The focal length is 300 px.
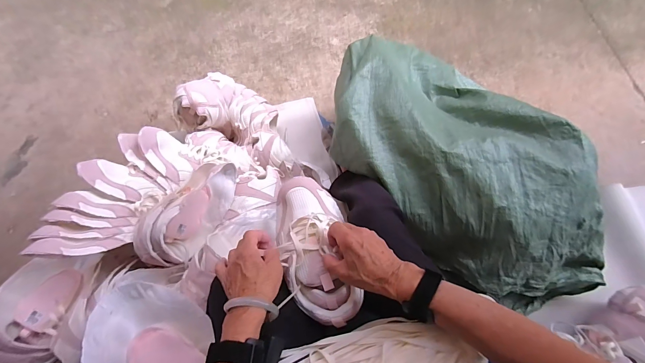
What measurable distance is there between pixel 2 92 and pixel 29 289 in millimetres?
1132

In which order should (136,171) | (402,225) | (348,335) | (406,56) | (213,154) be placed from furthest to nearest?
(406,56) → (213,154) → (136,171) → (402,225) → (348,335)

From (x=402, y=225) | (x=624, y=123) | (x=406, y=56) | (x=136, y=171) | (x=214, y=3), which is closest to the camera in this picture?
(x=402, y=225)

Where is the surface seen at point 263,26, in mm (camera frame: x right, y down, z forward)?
(-282, -742, 1427)

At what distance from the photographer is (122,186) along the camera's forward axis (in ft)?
2.034

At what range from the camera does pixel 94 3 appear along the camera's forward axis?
5.216 ft

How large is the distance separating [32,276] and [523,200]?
1.049 meters

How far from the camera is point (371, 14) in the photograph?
4.870 feet

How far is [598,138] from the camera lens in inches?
43.51

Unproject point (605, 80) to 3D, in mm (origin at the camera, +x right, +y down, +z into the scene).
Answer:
(1175, -419, 1231)

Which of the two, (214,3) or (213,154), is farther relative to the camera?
(214,3)

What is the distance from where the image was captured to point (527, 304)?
0.771 metres

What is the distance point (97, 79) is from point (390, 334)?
151.1 centimetres

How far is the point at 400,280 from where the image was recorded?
35.9 cm

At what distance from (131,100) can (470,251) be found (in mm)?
1327

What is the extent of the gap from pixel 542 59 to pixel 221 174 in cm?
145.9

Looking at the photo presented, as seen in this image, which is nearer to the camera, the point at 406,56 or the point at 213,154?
the point at 213,154

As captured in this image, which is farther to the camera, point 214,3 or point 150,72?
point 214,3

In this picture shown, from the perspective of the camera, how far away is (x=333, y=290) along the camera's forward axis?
0.449 m

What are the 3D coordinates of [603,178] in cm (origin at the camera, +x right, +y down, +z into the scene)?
(97.4, -1.0, 103.1)

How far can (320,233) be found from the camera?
1.511 ft

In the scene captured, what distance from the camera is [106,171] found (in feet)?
2.030

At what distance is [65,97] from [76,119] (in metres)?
0.171
